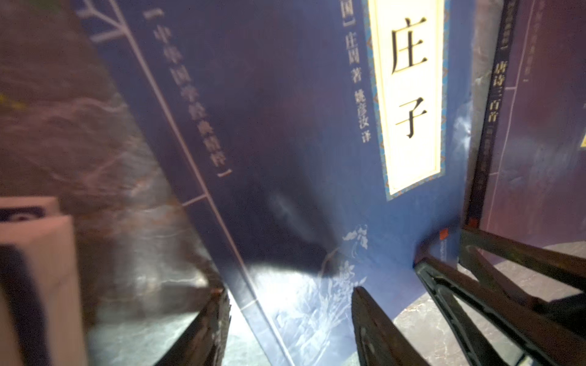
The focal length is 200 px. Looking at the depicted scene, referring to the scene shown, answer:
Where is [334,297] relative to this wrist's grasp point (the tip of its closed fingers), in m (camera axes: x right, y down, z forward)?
(0.022, 0.005, 0.010)

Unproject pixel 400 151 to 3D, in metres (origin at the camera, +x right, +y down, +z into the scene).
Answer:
(0.050, -0.013, 0.093)

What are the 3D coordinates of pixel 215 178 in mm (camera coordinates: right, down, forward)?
(-27, -1, 74)

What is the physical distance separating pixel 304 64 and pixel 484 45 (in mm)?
128

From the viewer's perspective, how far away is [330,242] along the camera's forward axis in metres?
0.09

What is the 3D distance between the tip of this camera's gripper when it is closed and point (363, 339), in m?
0.03

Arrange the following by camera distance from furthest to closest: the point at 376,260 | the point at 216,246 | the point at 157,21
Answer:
the point at 376,260
the point at 216,246
the point at 157,21

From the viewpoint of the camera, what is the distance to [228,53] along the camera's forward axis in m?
0.07

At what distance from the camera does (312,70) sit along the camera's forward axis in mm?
72

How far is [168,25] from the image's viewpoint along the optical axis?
60mm

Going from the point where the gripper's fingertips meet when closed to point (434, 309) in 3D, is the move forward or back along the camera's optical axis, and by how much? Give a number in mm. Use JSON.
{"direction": "forward", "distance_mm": 69}

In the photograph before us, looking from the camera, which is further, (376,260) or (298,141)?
(376,260)

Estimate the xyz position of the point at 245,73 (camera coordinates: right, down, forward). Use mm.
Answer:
(-15, -33, 68)

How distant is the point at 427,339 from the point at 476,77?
0.19 meters

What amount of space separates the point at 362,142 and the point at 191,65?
2.64 inches

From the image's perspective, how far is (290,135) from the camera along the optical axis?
7.6 cm

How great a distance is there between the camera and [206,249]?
8.0cm

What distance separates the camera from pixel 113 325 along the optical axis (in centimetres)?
8.3

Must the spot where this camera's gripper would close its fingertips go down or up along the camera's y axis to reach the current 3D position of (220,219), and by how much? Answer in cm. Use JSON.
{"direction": "up", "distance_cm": 3.7}

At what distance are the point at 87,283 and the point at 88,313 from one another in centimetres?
1.2

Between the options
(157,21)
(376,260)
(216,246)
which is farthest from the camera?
(376,260)

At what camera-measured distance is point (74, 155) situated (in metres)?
0.07

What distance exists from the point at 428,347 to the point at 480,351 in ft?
0.27

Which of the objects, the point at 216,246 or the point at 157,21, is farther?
the point at 216,246

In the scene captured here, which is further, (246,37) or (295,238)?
(295,238)

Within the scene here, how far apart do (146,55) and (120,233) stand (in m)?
0.06

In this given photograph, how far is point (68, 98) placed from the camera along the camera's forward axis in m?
0.06
